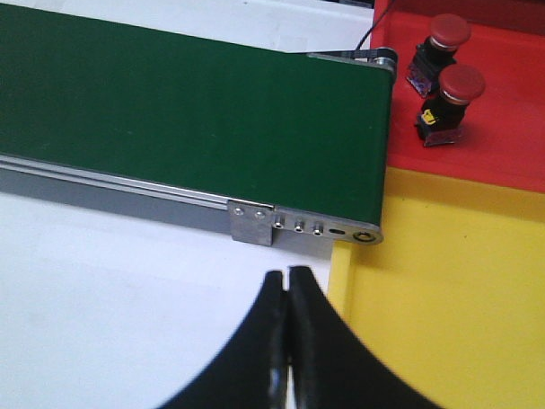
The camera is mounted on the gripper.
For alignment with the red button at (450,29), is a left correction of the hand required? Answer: nope
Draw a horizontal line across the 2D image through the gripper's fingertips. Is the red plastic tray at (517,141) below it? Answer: nope
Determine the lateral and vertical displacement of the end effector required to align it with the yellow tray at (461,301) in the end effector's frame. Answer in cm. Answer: right by 14cm, then down by 14cm
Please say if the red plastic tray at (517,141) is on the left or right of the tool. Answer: right
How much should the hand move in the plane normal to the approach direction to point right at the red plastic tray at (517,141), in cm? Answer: right by 22cm, then down by 5cm
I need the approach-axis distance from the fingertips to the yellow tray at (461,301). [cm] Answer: 20cm
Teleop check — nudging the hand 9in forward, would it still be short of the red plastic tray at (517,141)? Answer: yep
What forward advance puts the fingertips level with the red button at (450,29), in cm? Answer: 33cm
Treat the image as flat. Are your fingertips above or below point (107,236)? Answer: below
